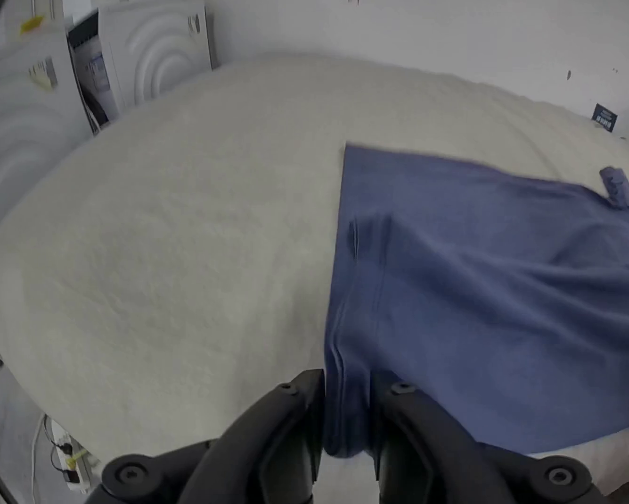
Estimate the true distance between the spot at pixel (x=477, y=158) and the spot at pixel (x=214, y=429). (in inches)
16 inches
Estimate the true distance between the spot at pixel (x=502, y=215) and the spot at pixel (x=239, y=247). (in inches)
10 inches
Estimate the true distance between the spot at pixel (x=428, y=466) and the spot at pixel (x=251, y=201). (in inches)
10 inches
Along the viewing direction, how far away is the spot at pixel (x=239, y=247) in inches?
9 inches
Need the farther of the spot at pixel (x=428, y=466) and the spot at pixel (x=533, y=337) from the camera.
the spot at pixel (x=533, y=337)
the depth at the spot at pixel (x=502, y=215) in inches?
9 inches
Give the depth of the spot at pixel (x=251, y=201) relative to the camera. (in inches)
10 inches
